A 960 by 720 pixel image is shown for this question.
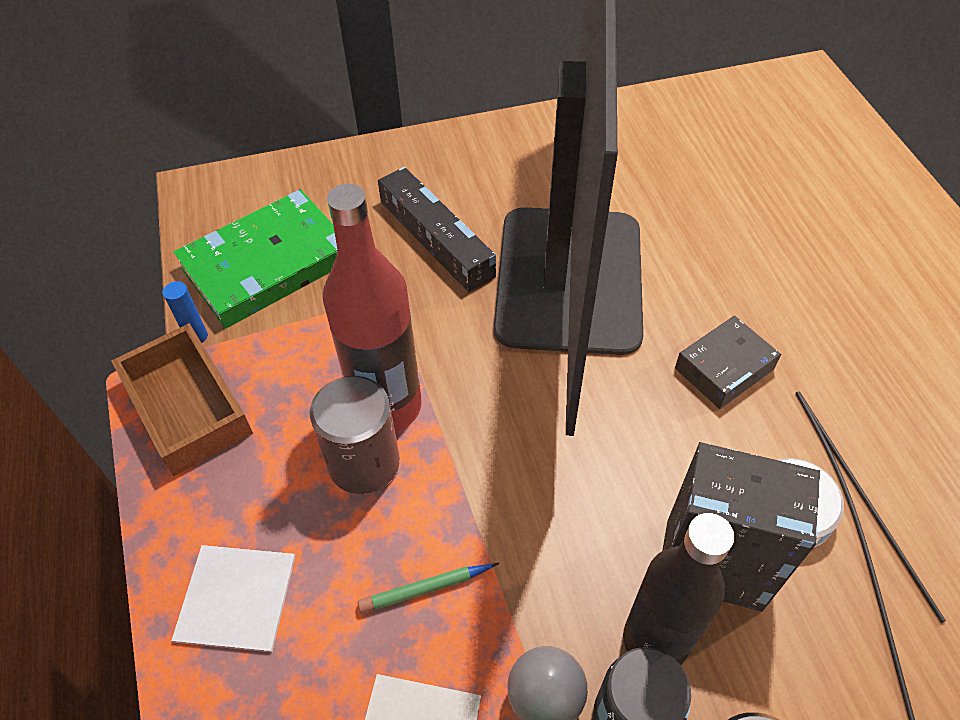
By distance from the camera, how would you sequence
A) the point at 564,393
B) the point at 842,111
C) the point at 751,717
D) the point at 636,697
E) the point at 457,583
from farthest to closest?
the point at 842,111, the point at 564,393, the point at 457,583, the point at 751,717, the point at 636,697

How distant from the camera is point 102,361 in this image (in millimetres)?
2007

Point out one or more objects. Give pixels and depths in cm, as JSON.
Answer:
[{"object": "cylinder", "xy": [184, 308], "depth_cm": 89.4}, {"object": "ball", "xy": [547, 685], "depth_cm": 65.7}]

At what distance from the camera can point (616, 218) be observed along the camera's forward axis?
3.407 feet

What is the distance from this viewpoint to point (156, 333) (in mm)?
2054

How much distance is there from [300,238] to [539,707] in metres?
0.61

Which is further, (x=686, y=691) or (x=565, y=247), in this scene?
(x=565, y=247)

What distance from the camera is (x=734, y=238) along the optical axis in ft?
3.38

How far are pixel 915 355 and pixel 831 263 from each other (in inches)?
5.93

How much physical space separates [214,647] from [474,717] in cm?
24.3

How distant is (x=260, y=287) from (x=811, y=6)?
8.561ft

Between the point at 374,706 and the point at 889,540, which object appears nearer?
the point at 374,706

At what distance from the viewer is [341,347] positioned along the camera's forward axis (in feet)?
2.50

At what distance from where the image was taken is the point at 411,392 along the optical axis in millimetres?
839

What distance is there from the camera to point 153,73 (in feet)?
8.78

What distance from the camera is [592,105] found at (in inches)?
25.84

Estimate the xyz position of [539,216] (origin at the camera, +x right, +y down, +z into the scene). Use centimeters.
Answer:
(7.5, -18.1, 104.2)

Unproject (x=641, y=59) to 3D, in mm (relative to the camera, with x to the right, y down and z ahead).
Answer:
(525, -977, 2683)
